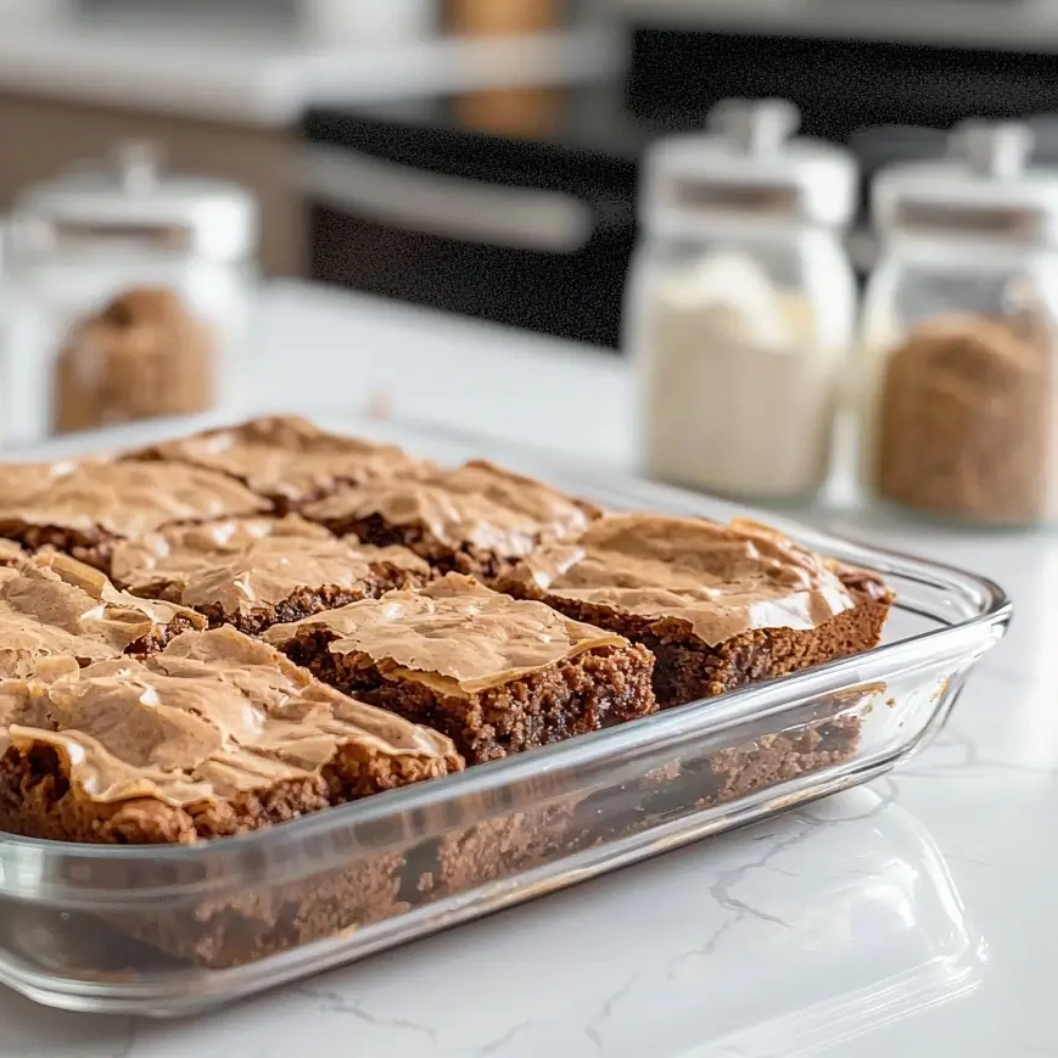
Width across the glass storage jar at (740, 306), please. Give it in meters. Reply in plain English. -> A gripper closing on the glass storage jar at (740, 306) needs an opening of about 0.070 m.
What's the camera's distance to the cut brownie slice at (179, 746)? Give it in meters. Reply in plain English. -> The cut brownie slice at (179, 746) appears at a camera distance of 0.626 m.
Check the length of the glass storage jar at (740, 306). Give it in meters. Reply in plain English. -> The true length of the glass storage jar at (740, 306), not its pixel size, is 0.123 m.
So which is further, the glass baking dish or the glass storage jar at (740, 306)? Reply in plain English. -> Measured from the camera, the farther of the glass baking dish and the glass storage jar at (740, 306) is the glass storage jar.
